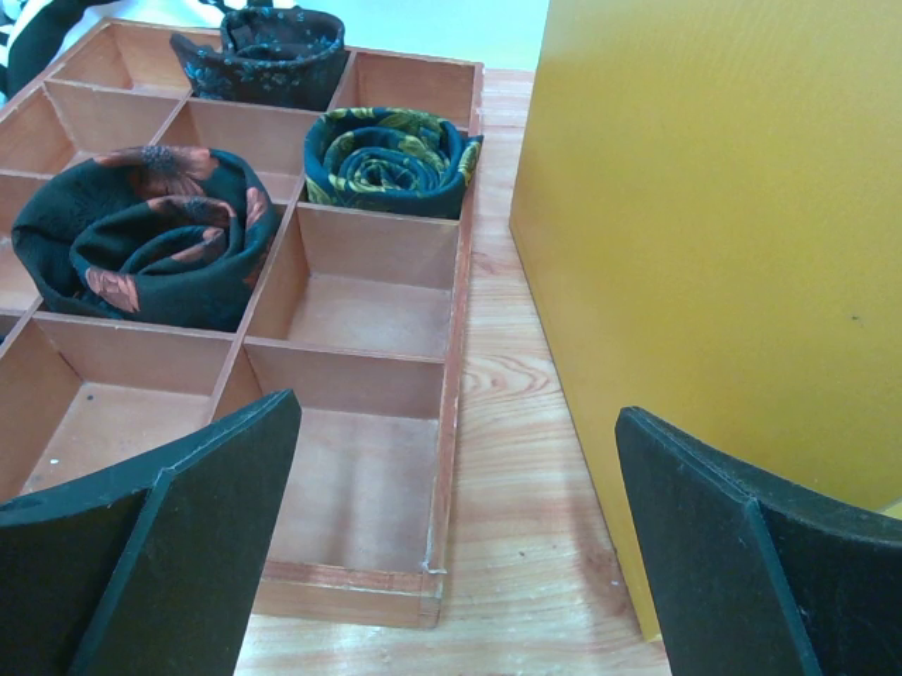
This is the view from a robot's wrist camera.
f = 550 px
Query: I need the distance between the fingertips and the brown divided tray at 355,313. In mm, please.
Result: 153 millimeters from the fingertips.
